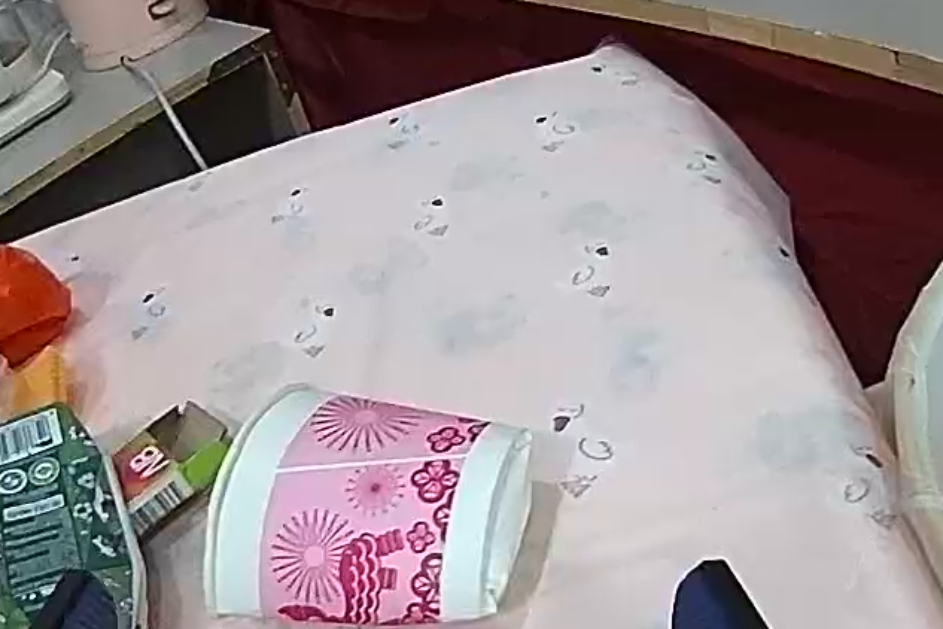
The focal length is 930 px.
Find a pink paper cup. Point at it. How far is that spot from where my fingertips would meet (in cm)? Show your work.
Where the fingertips would meet: at (402, 604), depth ≈ 12.9 cm
Pink paper cup: at (365, 526), depth ≈ 25.8 cm
Ahead = object depth - fingertip depth = 25.8 - 12.9 = 12.9 cm
Right of the fingertips ≈ -0.9 cm
Down from the fingertips ≈ 1.3 cm
Total distance = √(ahead² + right² + down²) = √(12.9² + (-0.9)² + 1.3²) = 13.0 cm
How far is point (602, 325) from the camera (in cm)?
34.0
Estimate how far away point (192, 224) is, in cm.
50.7
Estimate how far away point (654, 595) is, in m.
0.25
